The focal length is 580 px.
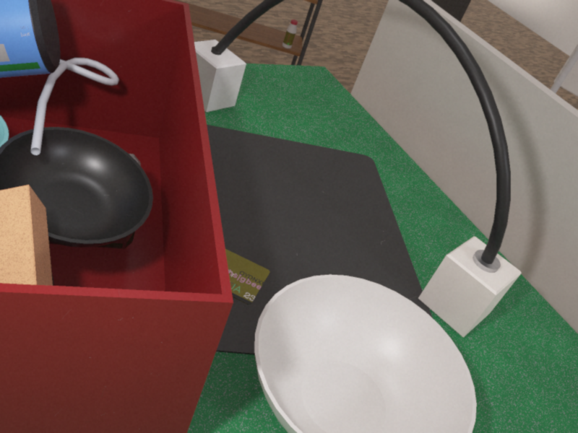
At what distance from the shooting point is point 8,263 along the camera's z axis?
34.2cm

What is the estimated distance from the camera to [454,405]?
47.2 cm

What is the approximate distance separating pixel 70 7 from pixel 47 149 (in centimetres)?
19.2

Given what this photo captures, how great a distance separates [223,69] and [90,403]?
49.8cm

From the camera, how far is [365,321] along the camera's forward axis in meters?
0.535

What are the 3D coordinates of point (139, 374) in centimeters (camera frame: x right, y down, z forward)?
(-8.8, 9.3, 34.1)

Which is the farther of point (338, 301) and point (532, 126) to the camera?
point (532, 126)

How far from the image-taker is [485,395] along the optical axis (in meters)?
0.548

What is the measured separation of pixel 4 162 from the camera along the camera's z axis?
0.428 meters

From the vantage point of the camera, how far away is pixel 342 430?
18.38 inches

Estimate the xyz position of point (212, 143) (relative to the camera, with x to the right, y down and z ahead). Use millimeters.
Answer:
(-96, -91, 727)

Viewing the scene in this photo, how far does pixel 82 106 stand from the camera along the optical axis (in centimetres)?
65.1

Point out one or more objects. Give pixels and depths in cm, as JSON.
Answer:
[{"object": "bowl", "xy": [359, 361], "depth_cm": 52.4}]

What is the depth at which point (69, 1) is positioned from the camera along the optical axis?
57.2 cm

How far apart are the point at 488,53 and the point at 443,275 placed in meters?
0.404

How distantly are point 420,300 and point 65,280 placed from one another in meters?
0.355

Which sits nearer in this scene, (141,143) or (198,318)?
(198,318)

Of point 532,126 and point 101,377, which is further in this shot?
point 532,126
